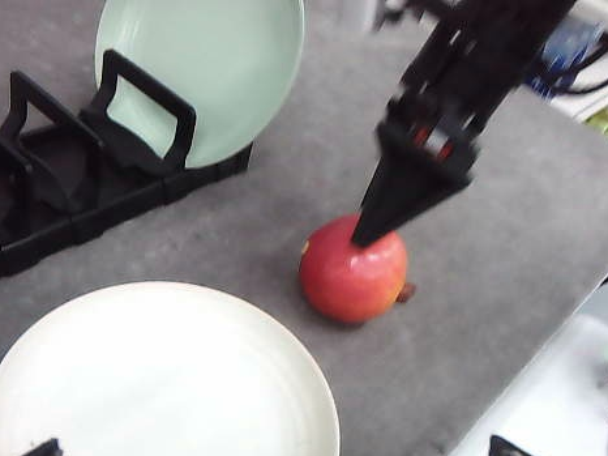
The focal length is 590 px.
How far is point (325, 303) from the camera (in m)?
0.44
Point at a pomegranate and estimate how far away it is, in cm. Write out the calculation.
Position in the image: (351, 281)
Edges: (304, 245), (399, 294)
Apparent size = √((399 − 304)² + (294 − 245)²) = 107 px
Actual size ≈ 8.0 cm
Depth = focal length × actual size ÷ apparent size = 590 × 8.0 ÷ 107 = 44.1 cm
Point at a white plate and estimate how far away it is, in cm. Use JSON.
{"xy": [188, 410], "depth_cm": 37.6}
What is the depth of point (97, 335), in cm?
38.6
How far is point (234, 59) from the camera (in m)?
0.51
